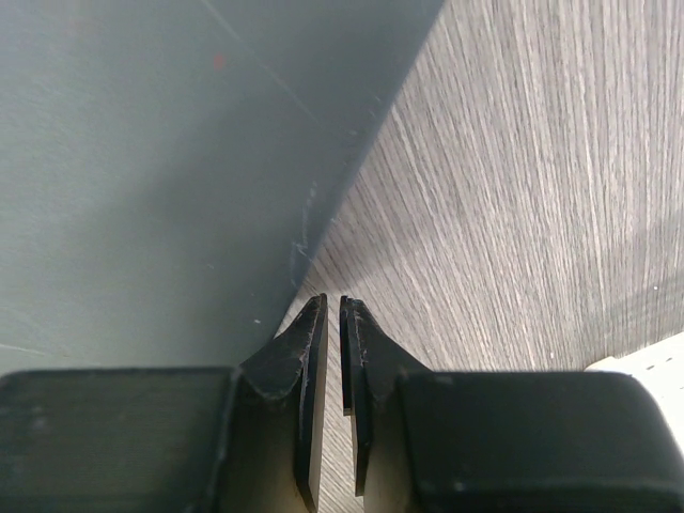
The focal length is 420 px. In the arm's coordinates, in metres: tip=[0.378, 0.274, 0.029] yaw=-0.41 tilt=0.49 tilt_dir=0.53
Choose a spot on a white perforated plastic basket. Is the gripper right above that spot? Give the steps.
White perforated plastic basket: pixel (656, 366)
Spot straight below the gripper: (327, 290)
Gap right in the picture ≈ 0.201 m
Gap up in the picture ≈ -0.087 m
Picture right, in the arm's axes = (cos(yaw), sin(yaw)) = (cos(-0.41), sin(-0.41)) = (0.917, -0.399)
Picture up, in the arm's axes = (-sin(yaw), cos(yaw)) = (0.399, 0.917)
Move = gap right * picture right + gap up * picture up = 0.201 * (0.917, -0.399) + (-0.087) * (0.399, 0.917) = (0.150, -0.160) m
Goal = tip + move = (0.378, 0.274) + (0.150, -0.160) = (0.528, 0.114) m
Distance to move = sqrt(0.150^2 + (-0.160)^2) = 0.219 m
Lined up (within 0.02 m)? 0.219 >= 0.02, so no
